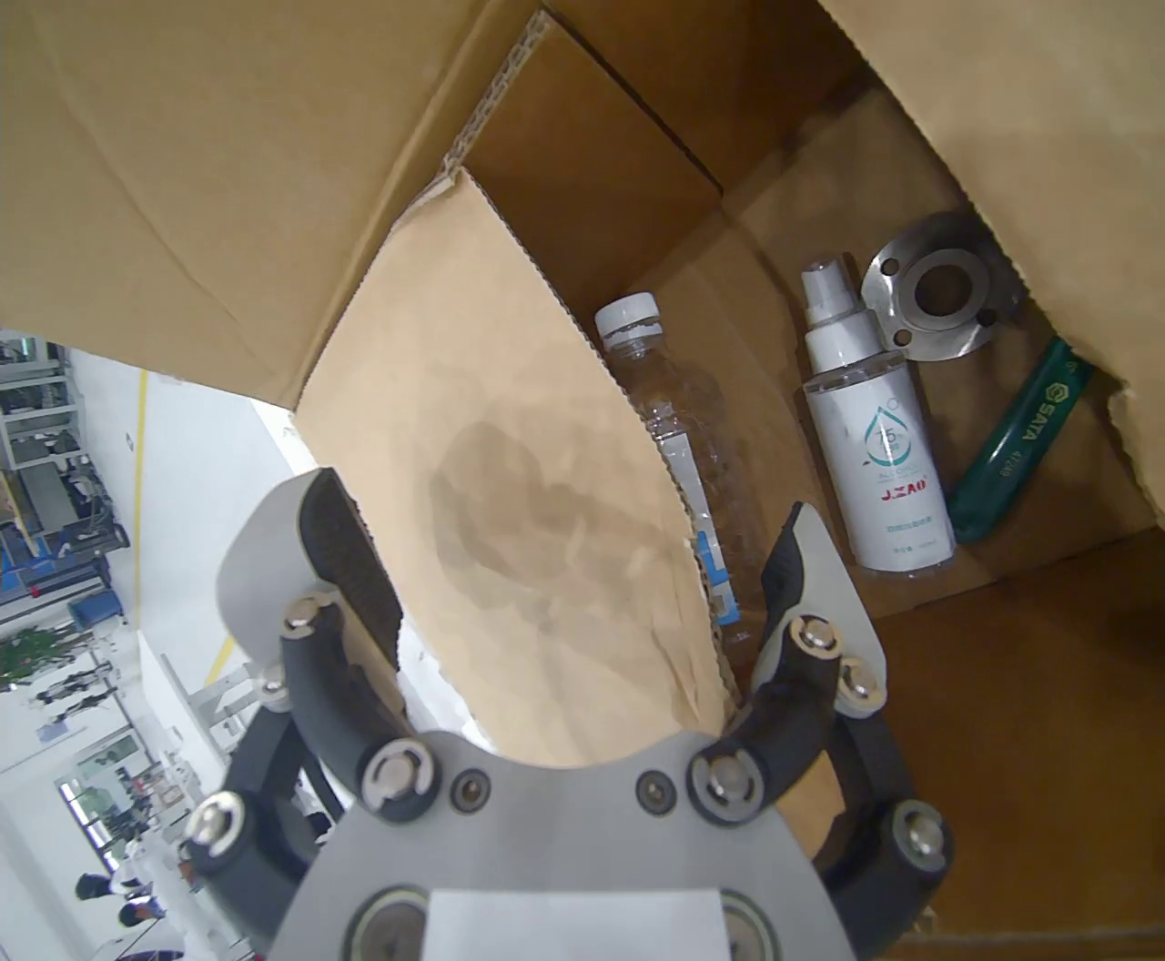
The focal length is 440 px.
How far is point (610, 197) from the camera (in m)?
0.156
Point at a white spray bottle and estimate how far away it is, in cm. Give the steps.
Pixel: (863, 405)
Opposite edges: (821, 262), (912, 572)
Apparent span = sqrt((912 - 821)^2 + (572 - 262)^2) = 323 px
Actual span: about 13.7 cm
Depth = focal length * actual span / apparent span = 440 * 13.7 / 323 = 18.7 cm
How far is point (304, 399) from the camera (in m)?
0.160
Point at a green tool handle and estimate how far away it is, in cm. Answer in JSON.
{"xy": [993, 481], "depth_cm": 17.5}
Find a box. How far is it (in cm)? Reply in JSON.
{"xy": [604, 168], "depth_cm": 14.1}
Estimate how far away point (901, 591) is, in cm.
21.1
